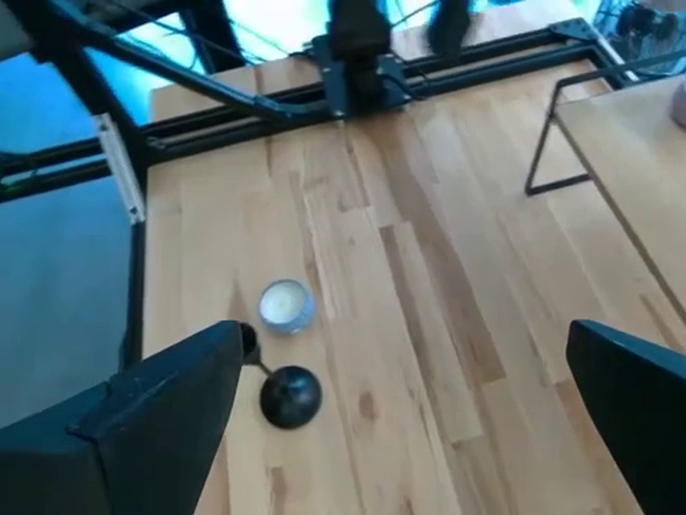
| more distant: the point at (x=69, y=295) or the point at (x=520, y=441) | the point at (x=69, y=295) |
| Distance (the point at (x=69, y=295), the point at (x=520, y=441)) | 67.4 inches |
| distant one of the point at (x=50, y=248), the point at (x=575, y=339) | the point at (x=50, y=248) |
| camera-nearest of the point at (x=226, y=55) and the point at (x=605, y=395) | the point at (x=605, y=395) |
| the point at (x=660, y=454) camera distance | 3.0 inches |
